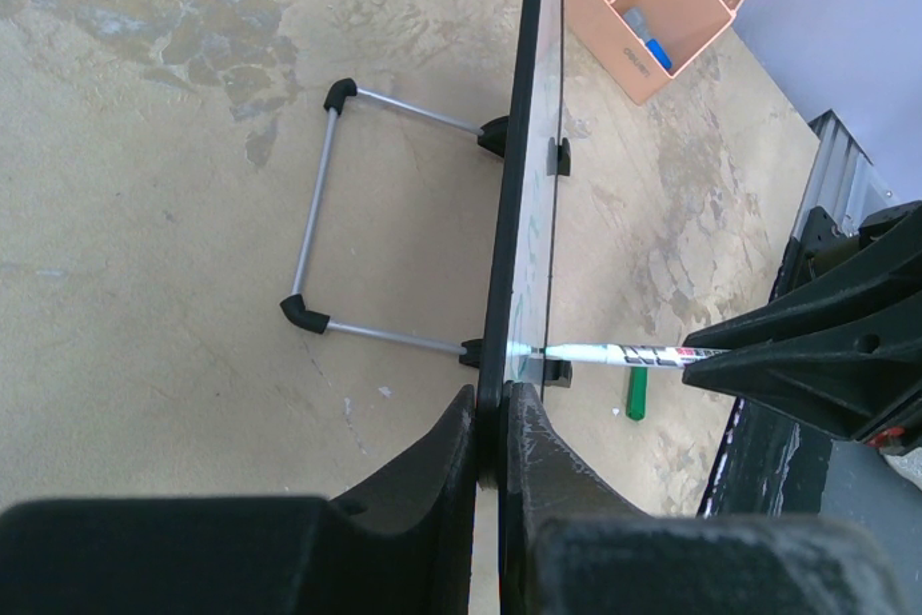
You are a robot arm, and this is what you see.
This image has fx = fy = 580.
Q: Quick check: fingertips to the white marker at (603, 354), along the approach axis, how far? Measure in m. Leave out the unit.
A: 0.083
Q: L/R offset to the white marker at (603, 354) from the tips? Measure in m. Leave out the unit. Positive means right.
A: 0.042
